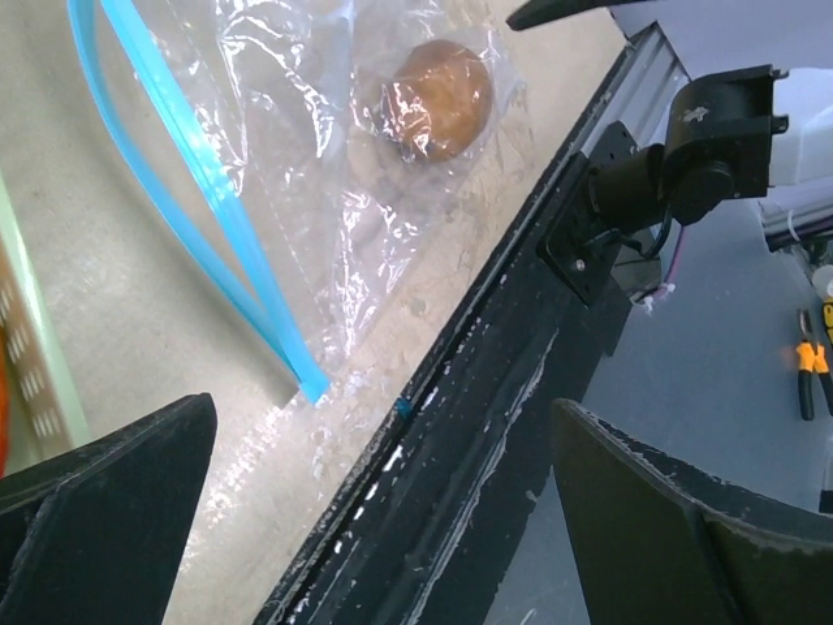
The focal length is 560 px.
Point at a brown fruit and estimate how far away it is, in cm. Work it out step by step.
Pixel: (436, 107)
Edges: (404, 149), (474, 53)
Size in pixels = sqrt((474 - 404)**2 + (149 - 53)**2) = 119 px
Real size ~ 7.5 cm
Depth = focal length * real size / size in pixels = 560 * 7.5 / 119 = 35.3 cm
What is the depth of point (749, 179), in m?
0.380
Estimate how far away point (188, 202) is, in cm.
28.6
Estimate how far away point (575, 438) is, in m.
0.124
